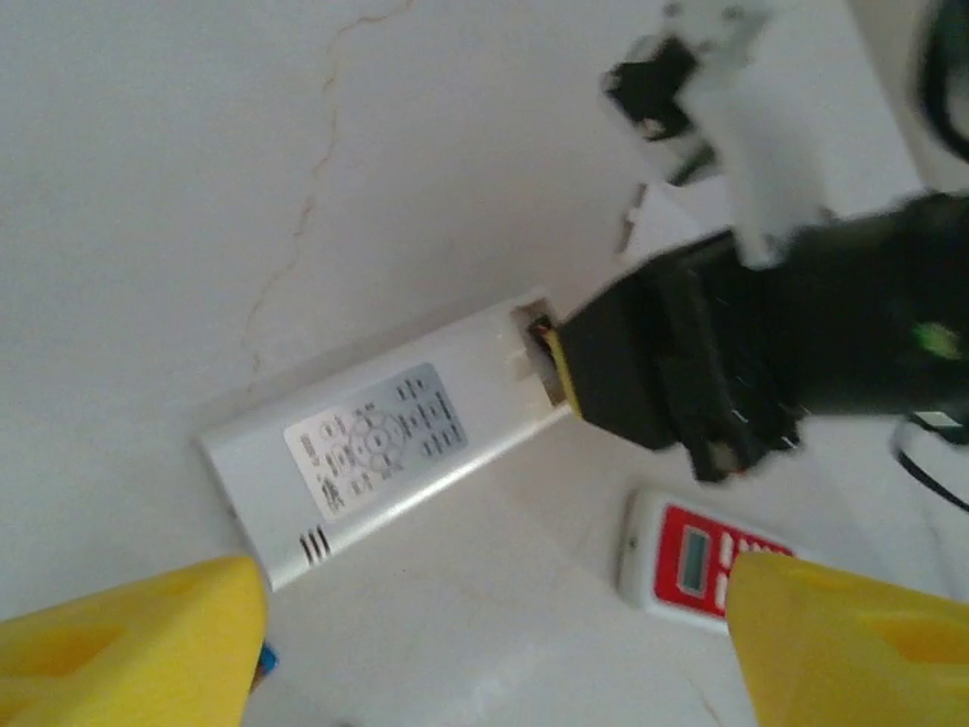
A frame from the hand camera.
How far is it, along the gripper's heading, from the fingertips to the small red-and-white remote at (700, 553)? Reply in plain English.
That'd be 14.2 cm.
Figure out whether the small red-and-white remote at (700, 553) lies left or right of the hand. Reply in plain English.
It's right for the small red-and-white remote at (700, 553).
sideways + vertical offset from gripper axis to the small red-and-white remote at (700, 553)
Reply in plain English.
Move the gripper 9.7 cm to the right and 12.8 cm down.
